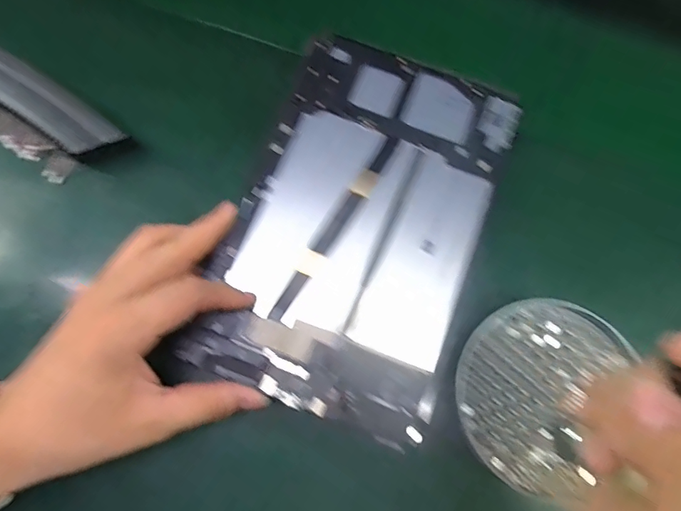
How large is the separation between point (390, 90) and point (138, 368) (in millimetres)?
235

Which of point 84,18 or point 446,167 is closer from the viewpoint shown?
point 446,167

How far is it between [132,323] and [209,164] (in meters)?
0.171

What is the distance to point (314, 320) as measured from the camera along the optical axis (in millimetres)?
286

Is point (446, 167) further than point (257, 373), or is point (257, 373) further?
point (446, 167)

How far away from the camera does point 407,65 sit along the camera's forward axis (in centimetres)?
33.0

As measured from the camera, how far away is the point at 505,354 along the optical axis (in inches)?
11.55

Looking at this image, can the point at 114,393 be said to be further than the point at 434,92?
No

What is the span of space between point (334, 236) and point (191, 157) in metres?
0.139

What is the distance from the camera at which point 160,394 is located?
25.0 centimetres

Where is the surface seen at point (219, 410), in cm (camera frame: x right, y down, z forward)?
(-6.8, 8.7, 26.5)

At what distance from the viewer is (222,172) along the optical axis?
0.378m

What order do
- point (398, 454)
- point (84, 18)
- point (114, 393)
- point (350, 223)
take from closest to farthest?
point (114, 393), point (350, 223), point (398, 454), point (84, 18)

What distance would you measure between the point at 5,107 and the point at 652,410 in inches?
15.96

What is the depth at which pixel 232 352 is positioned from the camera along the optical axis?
277 mm

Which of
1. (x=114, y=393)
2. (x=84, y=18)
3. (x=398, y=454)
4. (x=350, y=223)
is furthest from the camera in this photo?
(x=84, y=18)

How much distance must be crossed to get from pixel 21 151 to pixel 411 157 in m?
0.268

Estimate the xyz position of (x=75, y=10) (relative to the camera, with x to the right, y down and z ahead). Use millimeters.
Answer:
(-211, -196, 373)

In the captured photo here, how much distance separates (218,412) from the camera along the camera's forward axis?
26.5 centimetres

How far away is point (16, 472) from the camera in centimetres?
23.4

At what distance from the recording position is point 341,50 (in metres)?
0.330

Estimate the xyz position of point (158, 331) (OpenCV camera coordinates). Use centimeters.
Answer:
(-9.3, 3.9, 24.1)

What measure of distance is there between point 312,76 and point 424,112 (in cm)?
8.0
